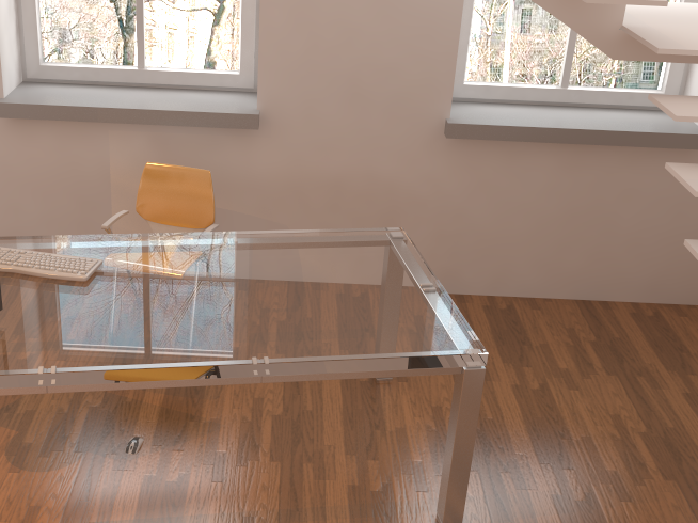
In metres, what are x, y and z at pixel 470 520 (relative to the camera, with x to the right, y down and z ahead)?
(0.45, 0.97, 3.60)

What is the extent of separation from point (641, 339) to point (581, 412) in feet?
2.83

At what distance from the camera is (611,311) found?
5285 millimetres

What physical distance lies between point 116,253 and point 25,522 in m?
1.08

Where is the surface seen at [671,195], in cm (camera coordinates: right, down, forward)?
(170, -35, 514)

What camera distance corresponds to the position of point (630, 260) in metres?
5.30

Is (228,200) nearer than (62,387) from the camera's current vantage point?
No

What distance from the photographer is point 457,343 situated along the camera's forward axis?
3299 mm

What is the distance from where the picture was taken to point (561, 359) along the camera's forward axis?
476 cm

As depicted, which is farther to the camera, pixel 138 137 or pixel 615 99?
pixel 615 99

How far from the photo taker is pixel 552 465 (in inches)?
156

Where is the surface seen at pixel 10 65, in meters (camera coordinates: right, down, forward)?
(-1.77, -1.02, 4.84)

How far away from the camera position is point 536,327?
5.05 meters

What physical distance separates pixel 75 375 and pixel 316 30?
2.40m

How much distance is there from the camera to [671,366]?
4781 millimetres

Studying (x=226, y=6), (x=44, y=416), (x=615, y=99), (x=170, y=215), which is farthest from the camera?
(x=226, y=6)

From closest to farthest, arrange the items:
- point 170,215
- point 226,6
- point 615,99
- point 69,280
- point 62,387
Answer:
point 62,387, point 69,280, point 170,215, point 615,99, point 226,6

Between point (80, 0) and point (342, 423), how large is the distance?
4021 millimetres

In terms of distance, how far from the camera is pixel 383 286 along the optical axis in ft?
12.0

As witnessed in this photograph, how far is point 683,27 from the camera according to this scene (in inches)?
162

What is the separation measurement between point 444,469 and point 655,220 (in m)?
2.34

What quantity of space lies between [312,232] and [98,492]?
1.39 metres
